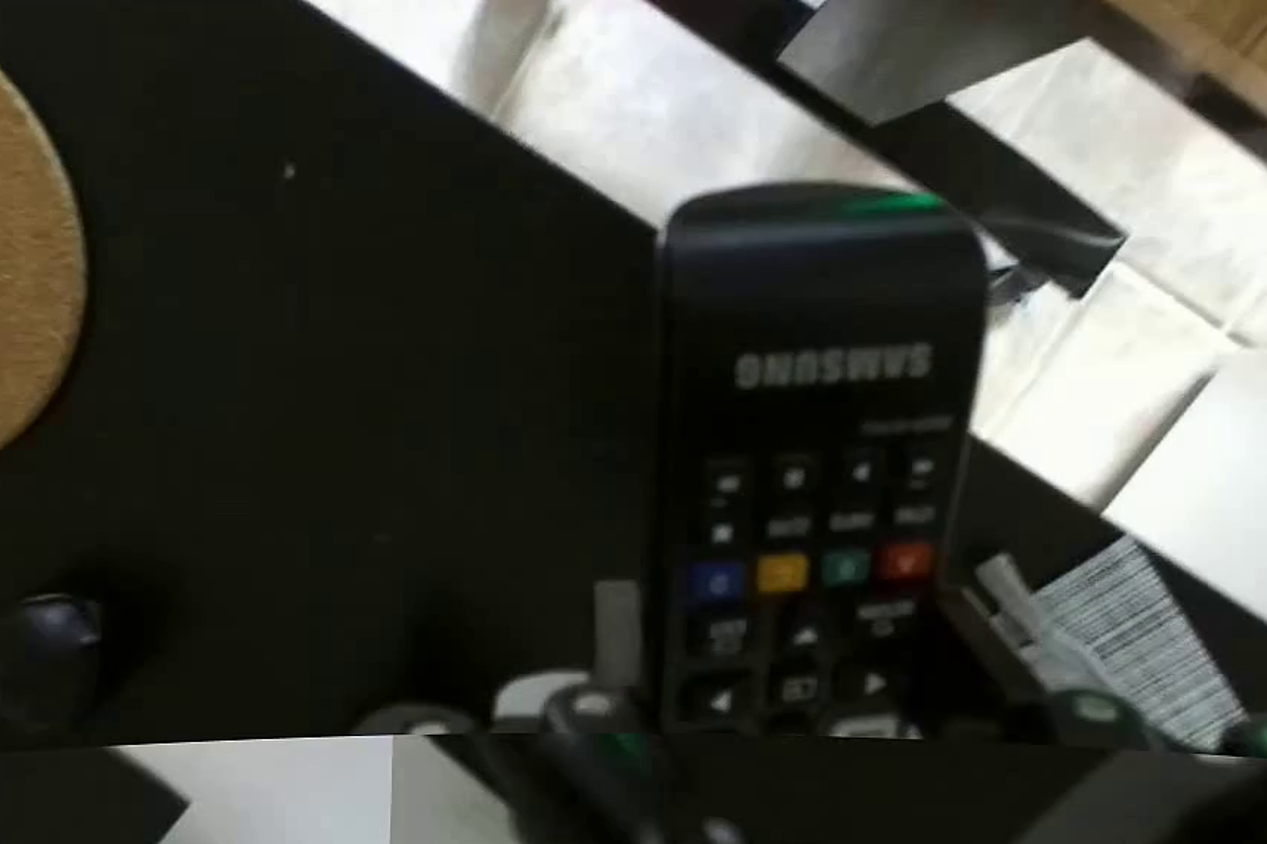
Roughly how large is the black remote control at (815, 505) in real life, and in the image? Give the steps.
True size ≈ 7.5 cm
Edges: (806, 730), (828, 185)
Size in the image = sqrt((828 - 806)^2 + (730 - 185)^2) = 545 px
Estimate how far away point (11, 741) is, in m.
0.458
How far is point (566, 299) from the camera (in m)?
0.398
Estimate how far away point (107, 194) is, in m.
0.393
